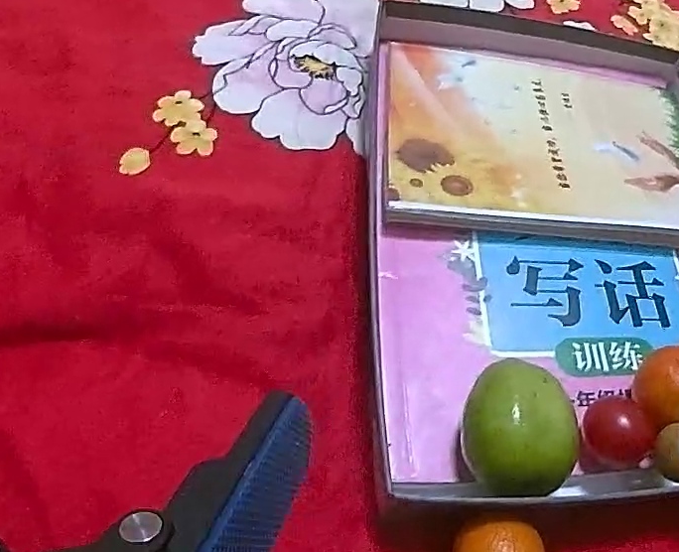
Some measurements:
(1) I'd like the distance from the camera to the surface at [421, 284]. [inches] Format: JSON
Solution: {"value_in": 11.0}
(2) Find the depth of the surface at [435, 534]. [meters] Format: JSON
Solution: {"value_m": 0.217}
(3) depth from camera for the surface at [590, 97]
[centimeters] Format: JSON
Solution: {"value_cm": 35.7}
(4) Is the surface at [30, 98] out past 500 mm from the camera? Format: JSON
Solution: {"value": false}
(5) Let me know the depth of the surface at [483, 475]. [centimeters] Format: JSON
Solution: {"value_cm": 20.4}
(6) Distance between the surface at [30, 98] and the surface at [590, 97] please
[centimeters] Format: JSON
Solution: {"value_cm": 34.8}
